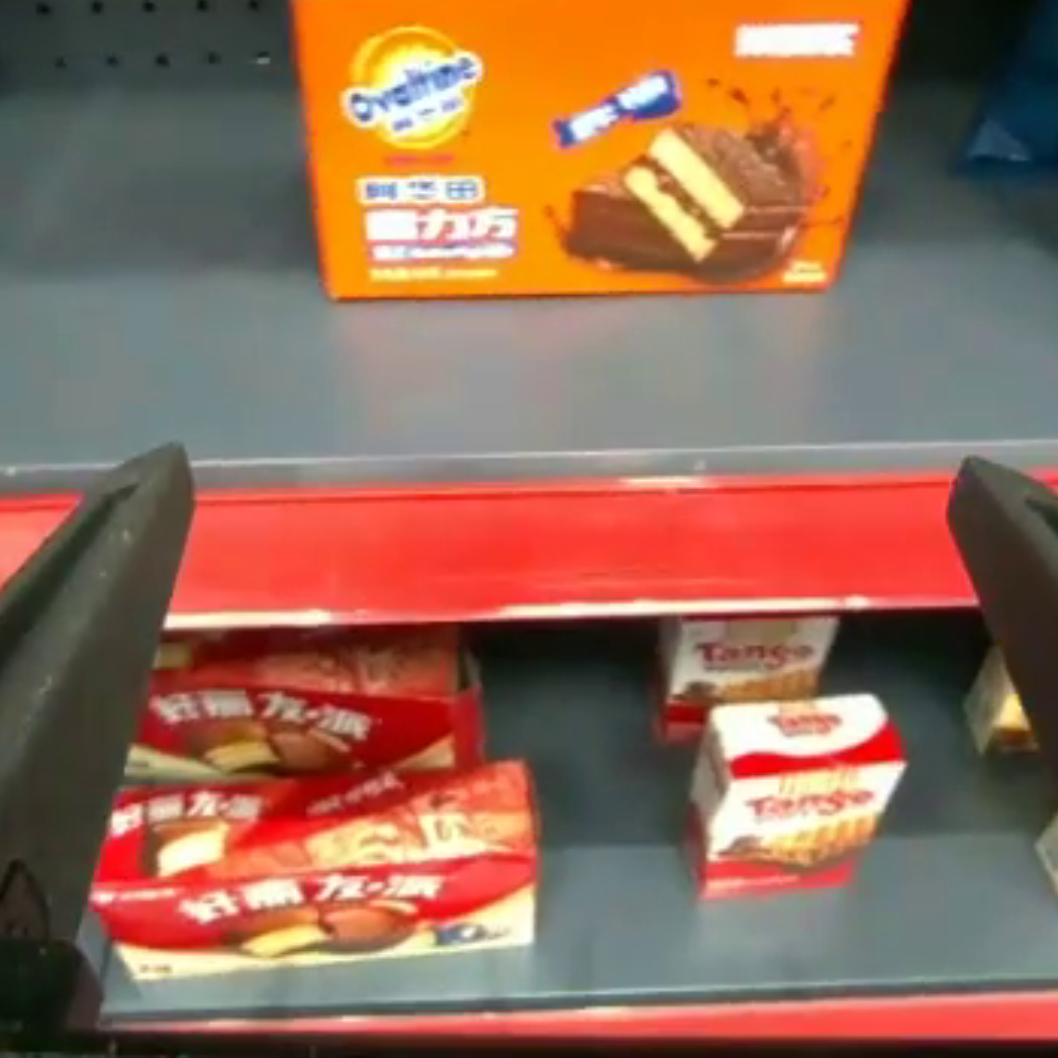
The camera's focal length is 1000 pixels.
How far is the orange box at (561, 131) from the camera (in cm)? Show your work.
Actual size ≈ 17.5 cm
Edge pixels: (310, 131), (871, 131)
Size in pixels = 871 - 310 = 561 px
Depth = focal length · actual size / size in pixels = 1000 · 17.5 / 561 = 31.2 cm
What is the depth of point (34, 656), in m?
0.088
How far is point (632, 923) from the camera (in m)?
0.601
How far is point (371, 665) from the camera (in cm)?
60.5
